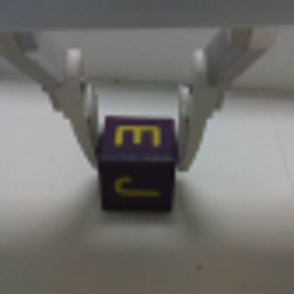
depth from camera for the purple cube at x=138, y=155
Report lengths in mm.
162mm

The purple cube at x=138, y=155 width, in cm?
3.2cm

